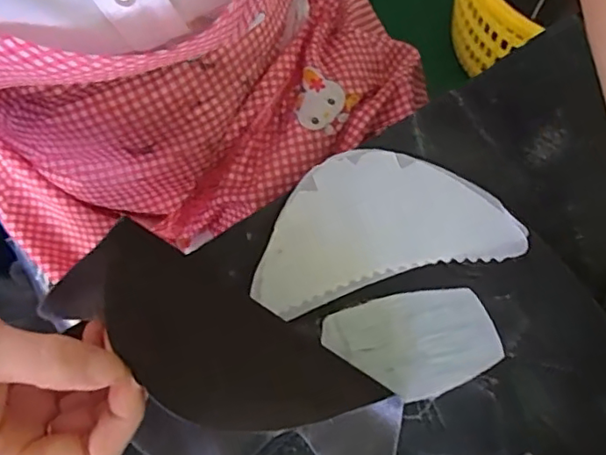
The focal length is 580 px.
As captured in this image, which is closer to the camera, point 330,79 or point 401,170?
point 401,170

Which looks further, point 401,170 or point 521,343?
point 401,170

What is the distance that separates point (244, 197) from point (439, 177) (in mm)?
145

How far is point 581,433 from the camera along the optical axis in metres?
0.29

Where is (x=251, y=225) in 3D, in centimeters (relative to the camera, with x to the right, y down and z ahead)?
(-3.0, -0.1, 33.4)

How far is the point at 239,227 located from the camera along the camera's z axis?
1.096 feet

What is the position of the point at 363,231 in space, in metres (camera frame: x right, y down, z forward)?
(0.034, 0.002, 0.324)

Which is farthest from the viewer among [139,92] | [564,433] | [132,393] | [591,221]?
[139,92]

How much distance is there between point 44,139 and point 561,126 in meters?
0.34

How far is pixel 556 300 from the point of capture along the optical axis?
30.7 centimetres

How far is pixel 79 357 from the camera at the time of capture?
0.23 m

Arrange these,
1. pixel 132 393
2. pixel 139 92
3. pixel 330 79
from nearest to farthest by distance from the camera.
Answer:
pixel 132 393
pixel 139 92
pixel 330 79

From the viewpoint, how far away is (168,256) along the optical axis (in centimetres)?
29.2

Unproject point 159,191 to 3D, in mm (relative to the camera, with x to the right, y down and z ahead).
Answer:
(-110, -27, 448)

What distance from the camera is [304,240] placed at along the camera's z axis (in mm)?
325

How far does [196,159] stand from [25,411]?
224 mm

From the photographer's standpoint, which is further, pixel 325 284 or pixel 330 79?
pixel 330 79

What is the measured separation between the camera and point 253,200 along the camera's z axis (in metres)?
0.41

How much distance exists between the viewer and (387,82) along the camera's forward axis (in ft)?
1.44

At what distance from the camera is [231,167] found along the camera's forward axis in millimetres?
428

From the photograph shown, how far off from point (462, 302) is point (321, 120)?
173 millimetres

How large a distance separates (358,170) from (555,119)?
12.4cm

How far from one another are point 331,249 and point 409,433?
103 millimetres
